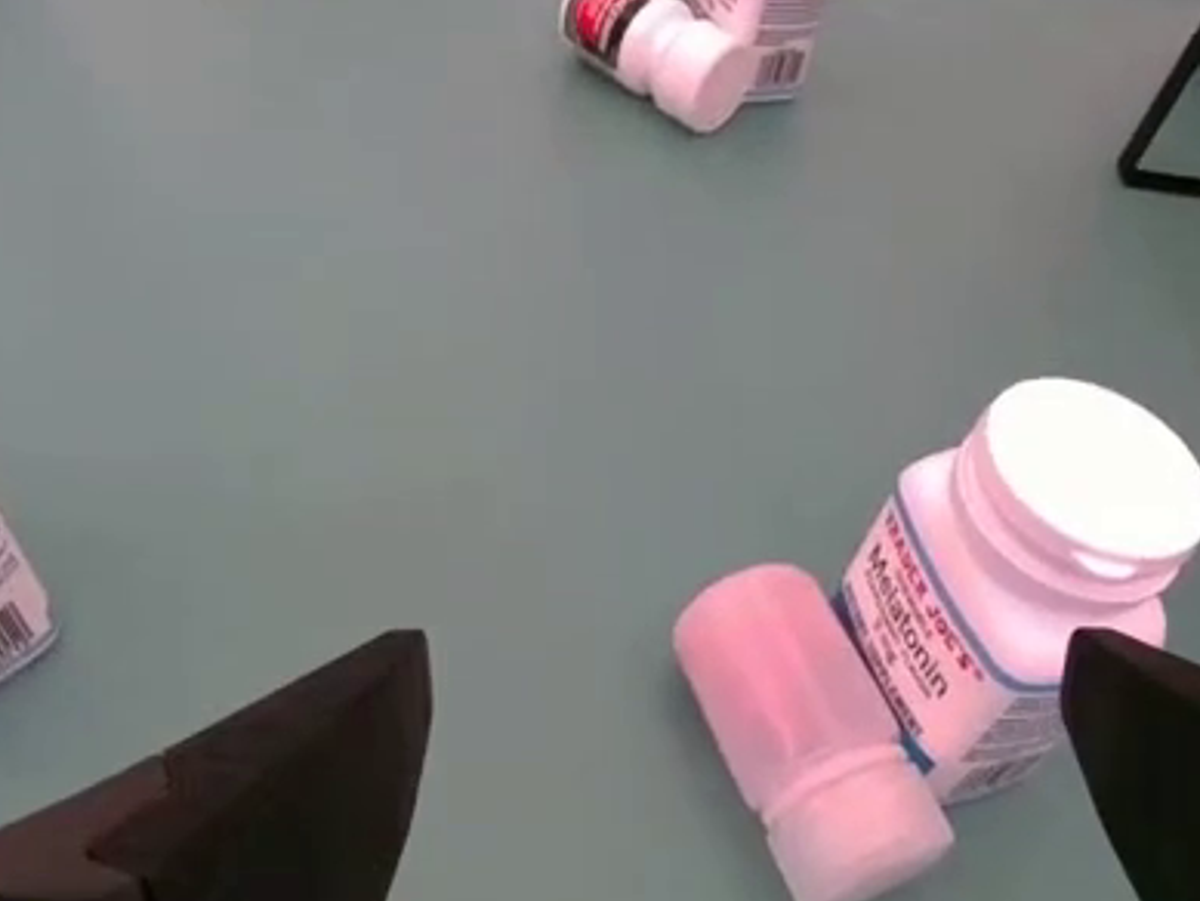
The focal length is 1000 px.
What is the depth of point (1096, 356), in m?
0.314
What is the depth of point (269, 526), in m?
0.227
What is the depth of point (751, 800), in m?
0.191
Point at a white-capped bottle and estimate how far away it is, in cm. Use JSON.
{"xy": [800, 720], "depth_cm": 18.6}
